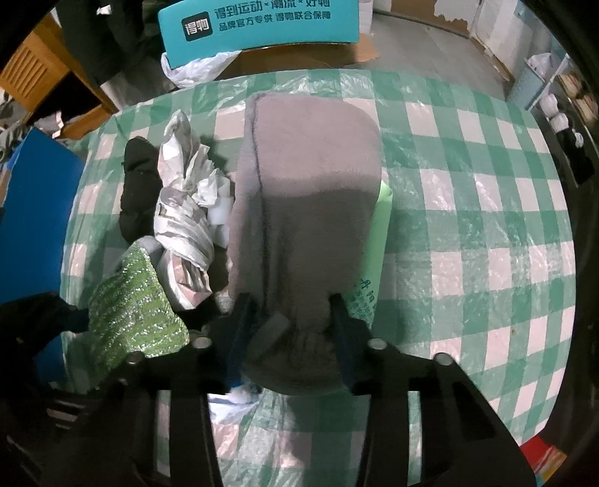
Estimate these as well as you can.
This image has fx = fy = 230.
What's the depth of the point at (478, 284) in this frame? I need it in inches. 5.5 in
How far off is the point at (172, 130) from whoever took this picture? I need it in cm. 12.7 cm
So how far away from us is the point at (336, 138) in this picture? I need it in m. 0.149 m
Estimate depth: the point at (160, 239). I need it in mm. 134 mm
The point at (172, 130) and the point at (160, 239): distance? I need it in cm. 7.3 cm
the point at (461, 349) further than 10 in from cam no
